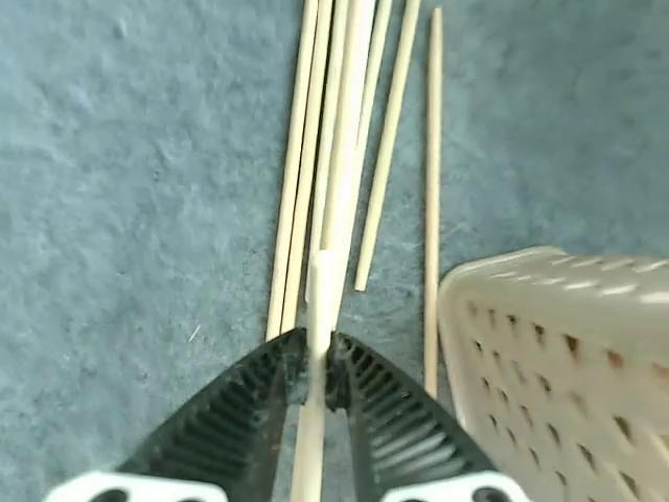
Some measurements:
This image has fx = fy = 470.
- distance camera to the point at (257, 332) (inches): 8.0
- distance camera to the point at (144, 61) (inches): 7.3
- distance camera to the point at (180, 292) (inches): 7.7
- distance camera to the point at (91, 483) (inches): 2.8
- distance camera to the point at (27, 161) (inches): 7.1
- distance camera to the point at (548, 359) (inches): 5.5
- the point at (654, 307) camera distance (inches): 4.2
